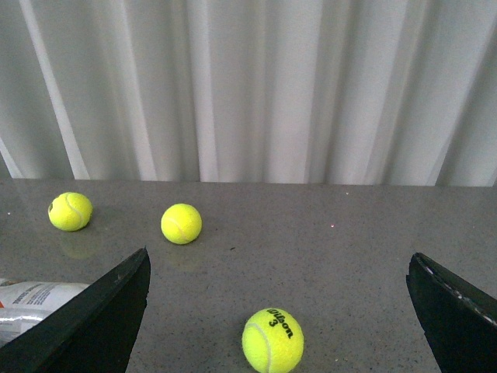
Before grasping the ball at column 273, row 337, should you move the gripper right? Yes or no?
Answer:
yes
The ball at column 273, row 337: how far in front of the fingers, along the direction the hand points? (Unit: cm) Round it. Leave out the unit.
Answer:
12
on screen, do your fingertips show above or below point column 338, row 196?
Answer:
below
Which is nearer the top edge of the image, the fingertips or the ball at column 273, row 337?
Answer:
the fingertips
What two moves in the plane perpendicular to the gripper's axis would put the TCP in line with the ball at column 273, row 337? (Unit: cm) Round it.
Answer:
2 right / 21 down
